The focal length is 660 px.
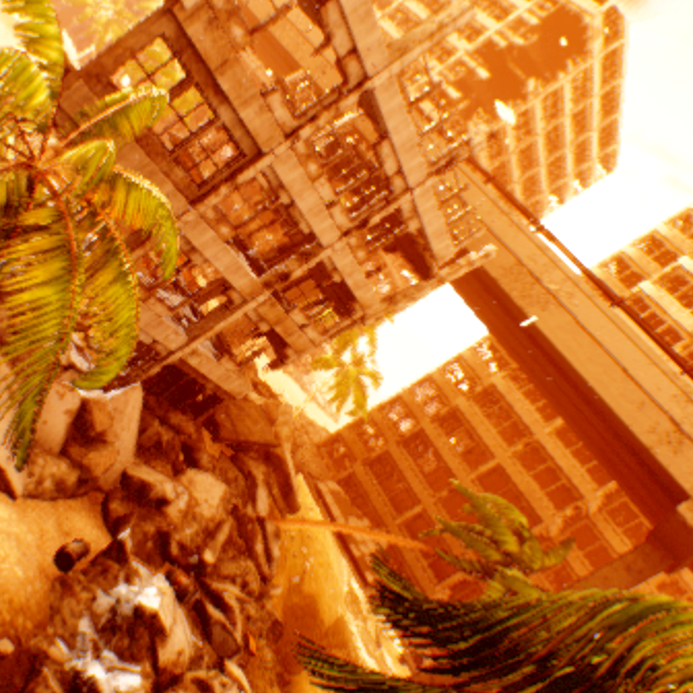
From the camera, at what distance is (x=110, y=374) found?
10.1 meters

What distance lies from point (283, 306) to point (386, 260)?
47334 mm

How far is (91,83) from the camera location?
12786mm

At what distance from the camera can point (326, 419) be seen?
76978mm

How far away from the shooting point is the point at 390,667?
39.1 meters

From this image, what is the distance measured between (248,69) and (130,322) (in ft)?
211

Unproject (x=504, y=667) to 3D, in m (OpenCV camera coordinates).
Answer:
(1.29, 2.76, 6.26)

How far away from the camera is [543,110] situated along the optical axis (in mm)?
69257

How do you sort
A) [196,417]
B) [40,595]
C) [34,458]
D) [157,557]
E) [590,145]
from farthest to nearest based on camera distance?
1. [590,145]
2. [196,417]
3. [157,557]
4. [34,458]
5. [40,595]

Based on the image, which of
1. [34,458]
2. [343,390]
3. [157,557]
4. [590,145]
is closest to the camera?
[34,458]

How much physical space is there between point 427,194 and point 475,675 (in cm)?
1744

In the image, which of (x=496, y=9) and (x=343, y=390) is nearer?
(x=343, y=390)

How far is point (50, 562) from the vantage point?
14.8 metres

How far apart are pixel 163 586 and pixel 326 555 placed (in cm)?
2189

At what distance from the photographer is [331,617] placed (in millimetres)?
34719

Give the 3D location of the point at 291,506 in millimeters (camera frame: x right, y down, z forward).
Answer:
(-2787, 7311, 31051)

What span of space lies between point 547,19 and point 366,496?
4669 centimetres

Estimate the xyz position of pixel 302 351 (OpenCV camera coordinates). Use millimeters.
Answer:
(-1892, 135, 25500)

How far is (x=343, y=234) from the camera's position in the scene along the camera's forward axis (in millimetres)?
21217

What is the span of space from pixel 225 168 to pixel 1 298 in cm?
675

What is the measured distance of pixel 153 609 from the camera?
14.6 meters

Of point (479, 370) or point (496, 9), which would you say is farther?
point (496, 9)

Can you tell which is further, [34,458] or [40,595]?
[34,458]
